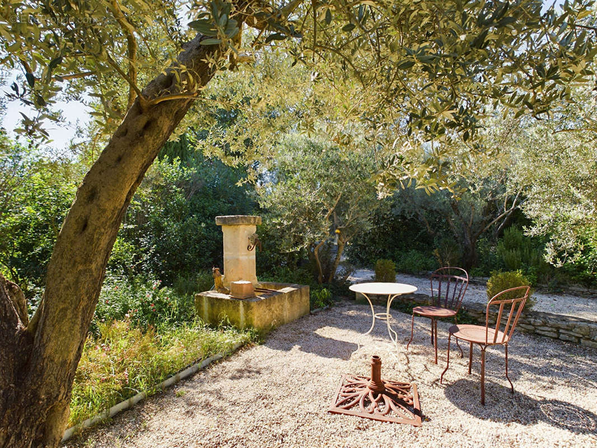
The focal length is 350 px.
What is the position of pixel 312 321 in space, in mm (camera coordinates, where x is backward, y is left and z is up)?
(-6258, -244, -1736)

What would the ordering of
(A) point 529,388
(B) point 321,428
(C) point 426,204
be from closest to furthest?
(B) point 321,428
(A) point 529,388
(C) point 426,204

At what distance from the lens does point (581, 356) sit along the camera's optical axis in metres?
4.79

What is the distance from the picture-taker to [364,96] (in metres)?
2.53

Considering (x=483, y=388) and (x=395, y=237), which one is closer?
(x=483, y=388)

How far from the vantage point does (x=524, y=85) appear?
6.04 ft

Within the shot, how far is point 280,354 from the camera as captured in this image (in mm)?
4645

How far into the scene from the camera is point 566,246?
6465 millimetres

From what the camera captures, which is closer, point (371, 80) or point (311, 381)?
point (371, 80)

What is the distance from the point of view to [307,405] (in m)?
3.31

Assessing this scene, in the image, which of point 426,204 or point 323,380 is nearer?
point 323,380

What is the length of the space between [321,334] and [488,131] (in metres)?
5.47

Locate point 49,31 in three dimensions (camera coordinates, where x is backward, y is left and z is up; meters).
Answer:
(-2.24, 1.58, 1.22)

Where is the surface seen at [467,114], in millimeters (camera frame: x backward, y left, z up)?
(-2084, -999, 648)

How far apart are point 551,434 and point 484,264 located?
8649mm

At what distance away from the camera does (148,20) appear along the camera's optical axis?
1447 mm

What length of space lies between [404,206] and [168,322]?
9061 mm

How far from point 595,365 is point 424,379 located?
8.01 ft

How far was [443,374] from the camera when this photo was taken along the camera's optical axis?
3.91m

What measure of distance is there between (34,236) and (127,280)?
5.30 feet

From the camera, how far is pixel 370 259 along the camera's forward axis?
1315 centimetres

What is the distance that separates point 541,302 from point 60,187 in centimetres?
993

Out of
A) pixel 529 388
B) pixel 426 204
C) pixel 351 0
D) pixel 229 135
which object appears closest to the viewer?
pixel 351 0
